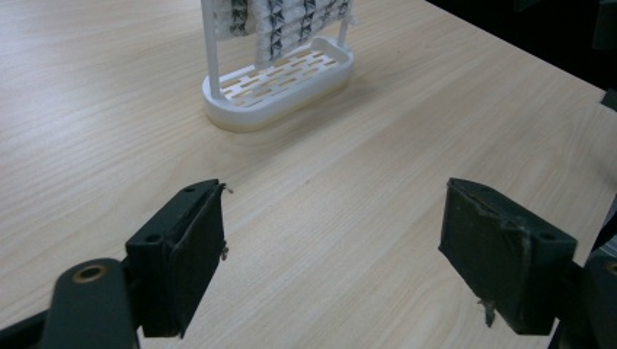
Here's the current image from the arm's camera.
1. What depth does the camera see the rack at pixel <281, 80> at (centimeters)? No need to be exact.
around 31 centimeters
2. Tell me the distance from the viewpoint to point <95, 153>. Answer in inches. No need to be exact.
around 10 inches
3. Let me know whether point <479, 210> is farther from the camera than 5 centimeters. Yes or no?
yes
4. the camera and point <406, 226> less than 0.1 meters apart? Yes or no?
no
